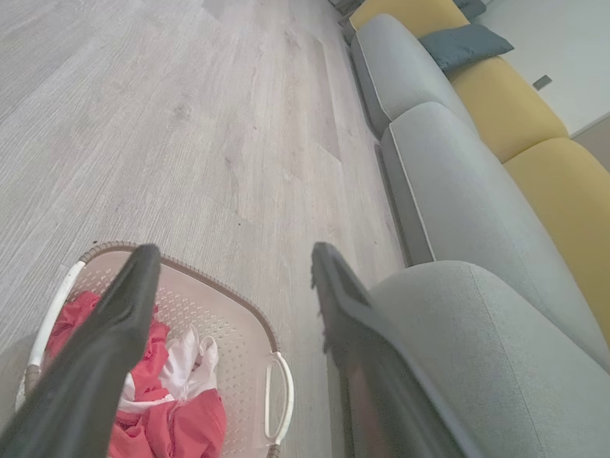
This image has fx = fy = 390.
**Question:** I want to know how far pixel (569, 204) is from the camera. Use millimetres. Reply in plain English.
**Answer:** From where the picture was taken, pixel (569, 204) is about 1794 millimetres away.

**Question:** Going by depth from the camera, is pixel (52, 16) the nearer one relative to pixel (162, 84)? Return a boolean.
**Answer:** True

**Question:** How far are pixel (166, 398) and pixel (162, 84) from each other in millimetres? Reply in plain English.
**Answer:** The real-world distance between pixel (166, 398) and pixel (162, 84) is approximately 781 millimetres.

**Question:** Depth check: which is nearer the camera, pixel (166, 398) or pixel (254, 154)? Reply in plain English.
**Answer:** In this photo, of pixel (166, 398) and pixel (254, 154), the one closer to the camera is pixel (166, 398).

